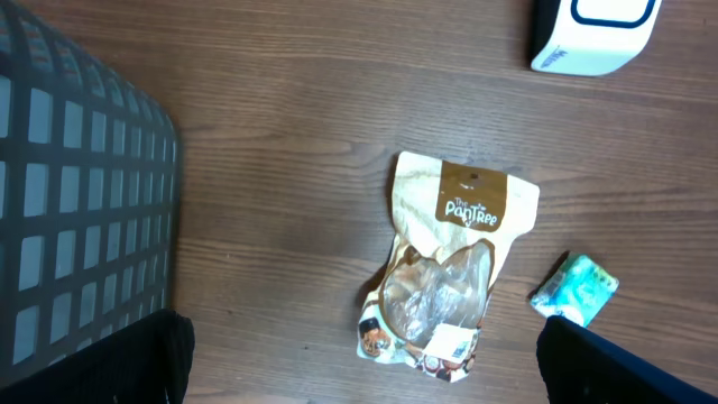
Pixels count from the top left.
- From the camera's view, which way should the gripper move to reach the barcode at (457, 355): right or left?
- Right.
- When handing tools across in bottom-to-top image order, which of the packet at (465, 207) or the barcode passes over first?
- The barcode.
